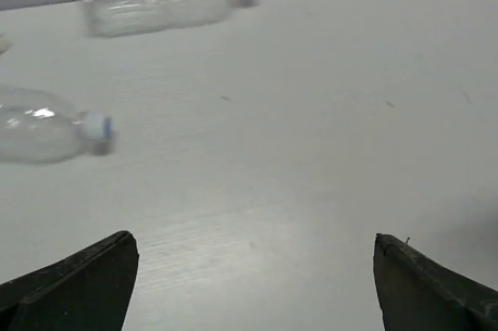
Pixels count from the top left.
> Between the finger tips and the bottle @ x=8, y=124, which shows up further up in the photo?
the bottle @ x=8, y=124
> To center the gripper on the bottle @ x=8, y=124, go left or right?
left
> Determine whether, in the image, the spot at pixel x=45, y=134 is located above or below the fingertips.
above
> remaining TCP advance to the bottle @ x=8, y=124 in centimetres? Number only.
26.1
